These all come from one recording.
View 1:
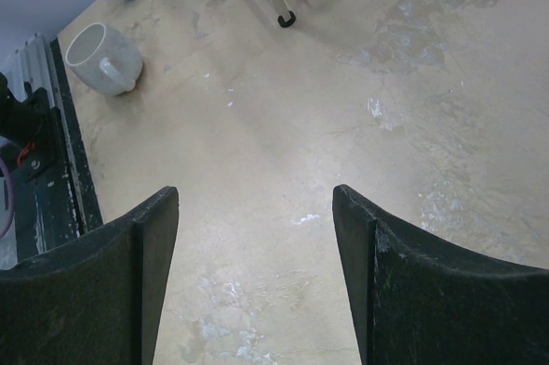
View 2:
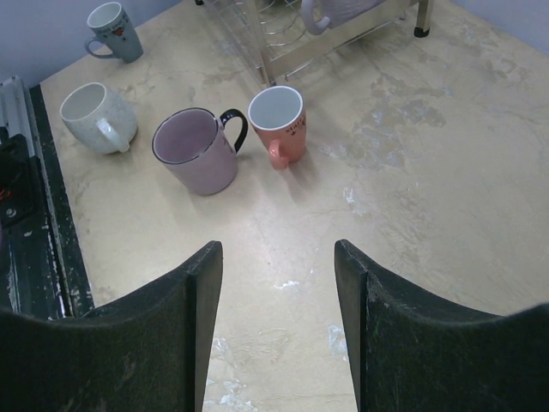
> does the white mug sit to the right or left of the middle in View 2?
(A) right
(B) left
B
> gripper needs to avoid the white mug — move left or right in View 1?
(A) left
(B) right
B
